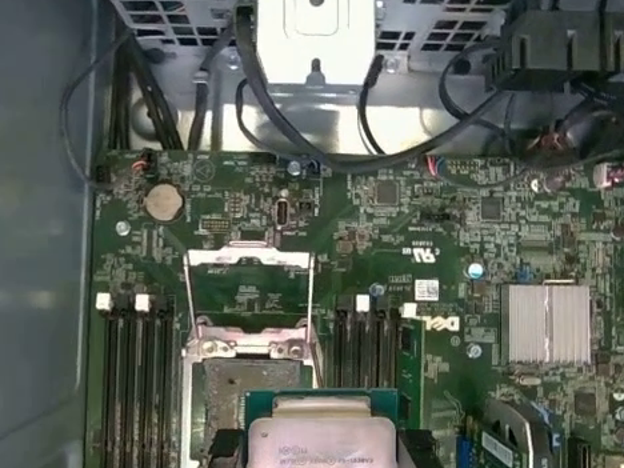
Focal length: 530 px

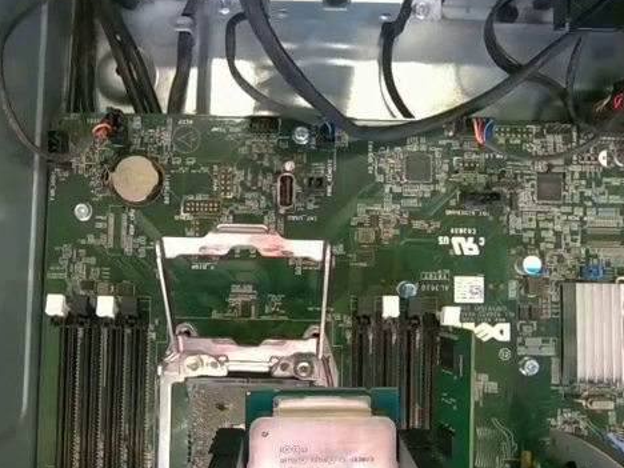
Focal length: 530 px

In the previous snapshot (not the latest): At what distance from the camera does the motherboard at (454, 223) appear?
11.7 inches
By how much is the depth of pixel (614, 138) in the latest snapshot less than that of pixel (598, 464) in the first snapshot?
2.0 inches
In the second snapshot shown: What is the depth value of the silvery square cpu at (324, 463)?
5.8 inches
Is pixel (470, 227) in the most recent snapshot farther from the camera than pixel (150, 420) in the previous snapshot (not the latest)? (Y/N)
N
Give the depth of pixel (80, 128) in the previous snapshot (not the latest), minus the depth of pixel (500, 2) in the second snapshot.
1.5 inches
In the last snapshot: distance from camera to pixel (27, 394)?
8.4 inches
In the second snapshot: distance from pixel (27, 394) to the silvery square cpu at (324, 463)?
5.5 inches
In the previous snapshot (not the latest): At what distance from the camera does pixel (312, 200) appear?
11.6 inches
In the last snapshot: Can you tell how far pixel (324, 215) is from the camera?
9.1 inches
